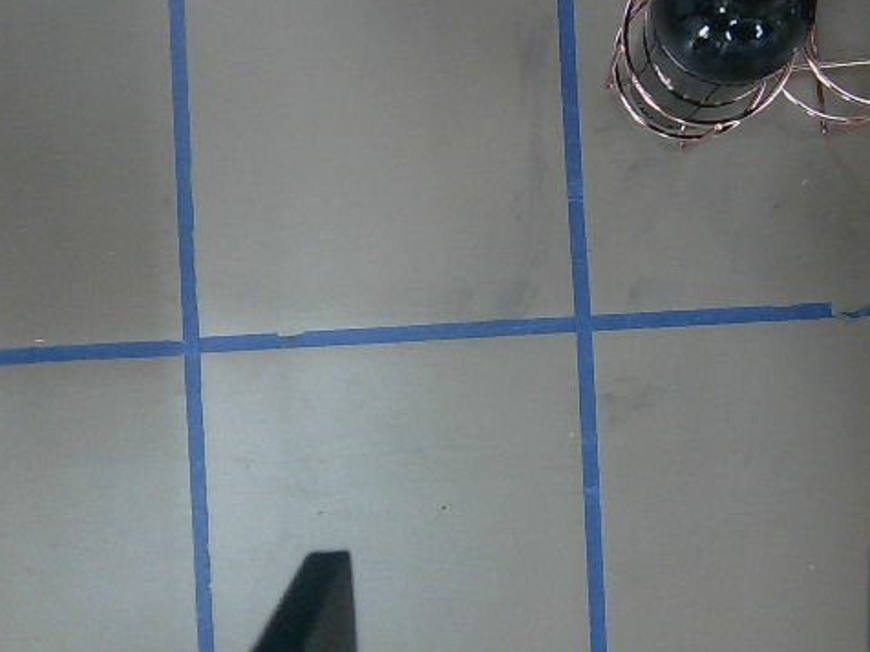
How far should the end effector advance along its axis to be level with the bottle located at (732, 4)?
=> 19.5 cm
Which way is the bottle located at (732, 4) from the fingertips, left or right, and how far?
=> 6.4 cm to the right
